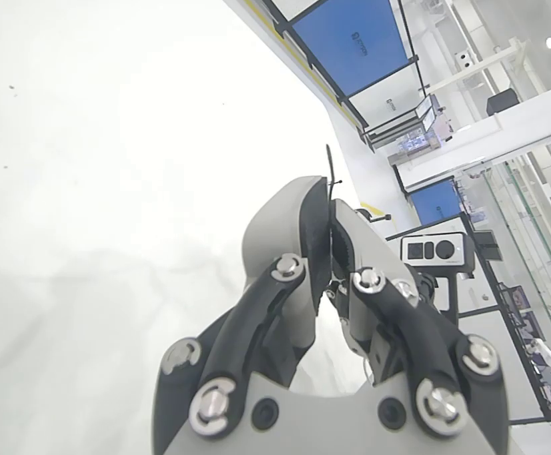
Seen from the camera, the spot at <299, 31> lies at a depth of 8.1 feet.
Relative to the camera, the spot at <2, 135> sits at a depth of 0.6 feet.
Between the spot at <389, 67> and the spot at <311, 25>, the one closer to the camera is the spot at <311, 25>.
The spot at <399, 117> has a depth from the camera of 11.6 feet.
The spot at <2, 135> and the spot at <503, 19> sit about 22.0 feet from each other.
